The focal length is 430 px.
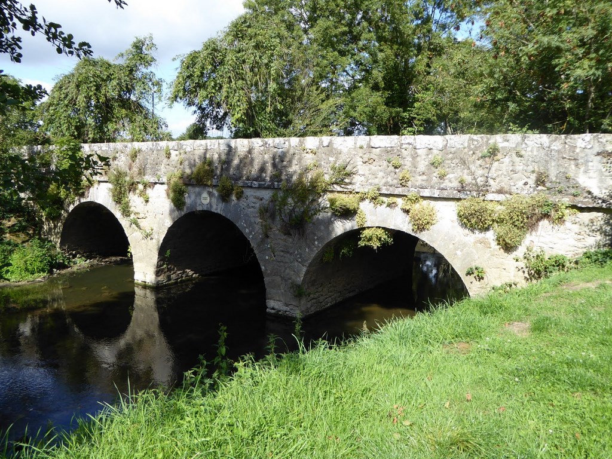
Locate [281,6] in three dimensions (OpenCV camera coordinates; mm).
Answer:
(-1219, -10973, 21250)

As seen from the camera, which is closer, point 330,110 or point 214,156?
point 214,156

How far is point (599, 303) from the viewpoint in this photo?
4906mm

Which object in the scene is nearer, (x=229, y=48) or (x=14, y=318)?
(x=14, y=318)

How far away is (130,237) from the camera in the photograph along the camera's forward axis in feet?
41.8

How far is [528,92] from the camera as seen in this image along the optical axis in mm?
9688

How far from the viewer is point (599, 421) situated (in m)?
3.07

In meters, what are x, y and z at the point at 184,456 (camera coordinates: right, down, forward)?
(-0.90, 1.69, 3.21)

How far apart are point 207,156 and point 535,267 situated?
24.8 feet

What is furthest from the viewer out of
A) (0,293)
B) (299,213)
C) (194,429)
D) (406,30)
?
(406,30)

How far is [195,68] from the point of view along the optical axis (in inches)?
659

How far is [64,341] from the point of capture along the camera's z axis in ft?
29.8

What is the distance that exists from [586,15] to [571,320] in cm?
617

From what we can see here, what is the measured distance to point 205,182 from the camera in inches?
416

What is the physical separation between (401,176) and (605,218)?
3.12 m

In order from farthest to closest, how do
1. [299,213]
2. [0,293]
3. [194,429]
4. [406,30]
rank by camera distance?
[406,30]
[0,293]
[299,213]
[194,429]

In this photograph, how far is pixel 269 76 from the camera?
1723cm

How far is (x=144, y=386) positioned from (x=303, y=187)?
4708 mm

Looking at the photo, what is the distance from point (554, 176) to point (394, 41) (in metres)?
13.1

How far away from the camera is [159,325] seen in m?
10.1

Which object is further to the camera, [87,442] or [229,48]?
[229,48]

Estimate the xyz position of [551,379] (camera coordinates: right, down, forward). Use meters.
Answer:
(2.10, 1.28, 3.69)

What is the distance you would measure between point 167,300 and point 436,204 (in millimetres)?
7821
